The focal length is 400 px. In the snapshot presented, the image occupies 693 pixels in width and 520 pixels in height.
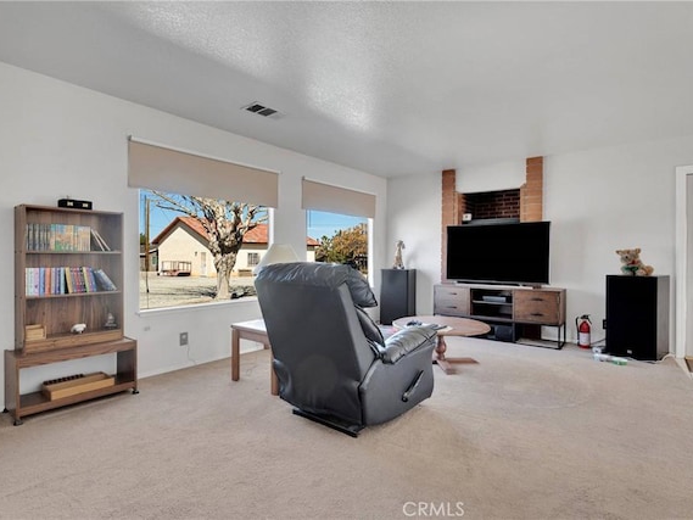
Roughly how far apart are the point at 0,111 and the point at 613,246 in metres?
6.05

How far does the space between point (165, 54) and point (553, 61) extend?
8.54ft

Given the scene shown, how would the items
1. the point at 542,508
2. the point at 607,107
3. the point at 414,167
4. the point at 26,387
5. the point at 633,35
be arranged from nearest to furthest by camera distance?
the point at 542,508, the point at 633,35, the point at 26,387, the point at 607,107, the point at 414,167

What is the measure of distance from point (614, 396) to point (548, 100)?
247cm

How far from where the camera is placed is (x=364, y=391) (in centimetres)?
231

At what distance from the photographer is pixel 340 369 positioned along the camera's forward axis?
2.36 m

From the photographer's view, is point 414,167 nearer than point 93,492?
No

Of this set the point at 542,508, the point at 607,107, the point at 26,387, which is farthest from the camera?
the point at 607,107

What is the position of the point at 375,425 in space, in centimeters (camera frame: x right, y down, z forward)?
(19, 105, 252)

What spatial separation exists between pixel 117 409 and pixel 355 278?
2015mm

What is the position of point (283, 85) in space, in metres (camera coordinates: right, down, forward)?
(-0.49, -1.35, 3.10)

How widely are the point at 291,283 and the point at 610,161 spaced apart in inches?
176

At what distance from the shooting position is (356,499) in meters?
1.79

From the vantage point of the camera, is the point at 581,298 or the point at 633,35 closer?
the point at 633,35

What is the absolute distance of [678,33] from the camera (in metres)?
2.32

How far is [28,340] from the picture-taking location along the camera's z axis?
2.80 m

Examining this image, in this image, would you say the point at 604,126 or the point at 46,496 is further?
the point at 604,126

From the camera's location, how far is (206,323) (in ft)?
13.6

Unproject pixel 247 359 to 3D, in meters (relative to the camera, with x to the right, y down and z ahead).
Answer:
(-1.04, 1.06, 4.23)

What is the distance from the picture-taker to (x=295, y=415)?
272 centimetres

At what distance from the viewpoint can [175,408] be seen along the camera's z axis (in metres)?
2.87

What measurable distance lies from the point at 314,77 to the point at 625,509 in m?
3.08

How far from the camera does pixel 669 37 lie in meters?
2.36
